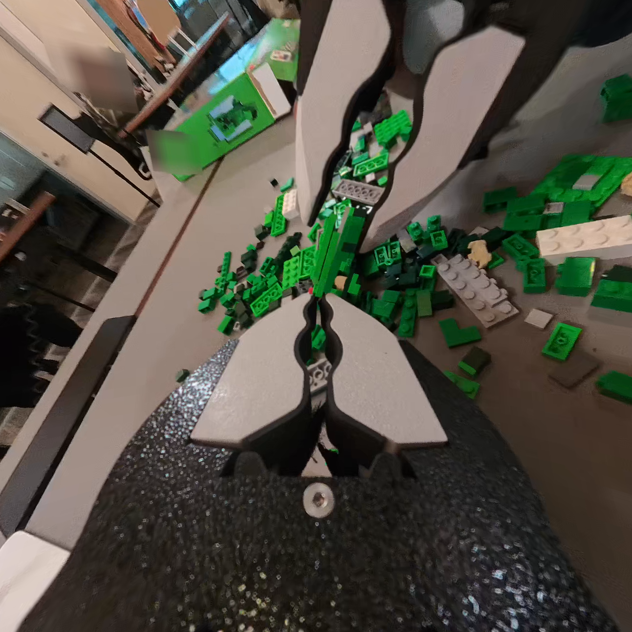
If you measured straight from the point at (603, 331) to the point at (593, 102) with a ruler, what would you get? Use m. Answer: roughly 0.156 m
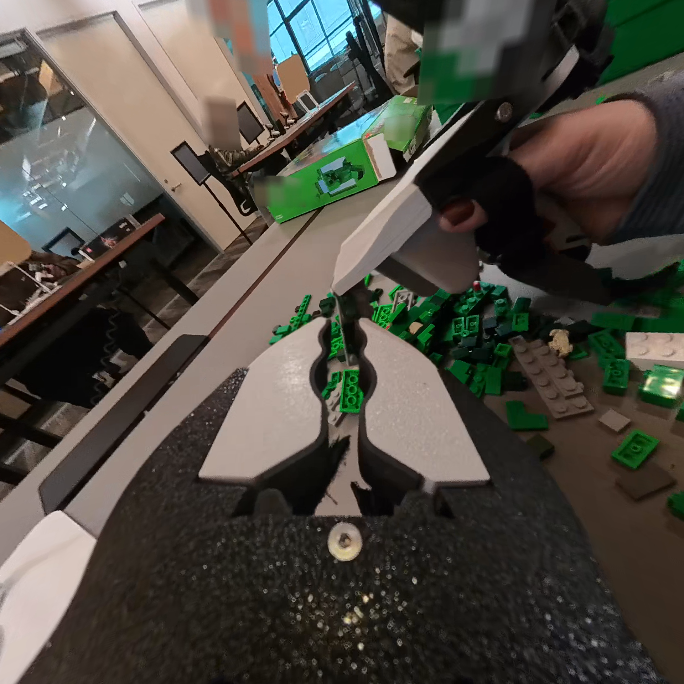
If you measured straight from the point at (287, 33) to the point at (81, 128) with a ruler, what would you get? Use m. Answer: roughly 3.566 m
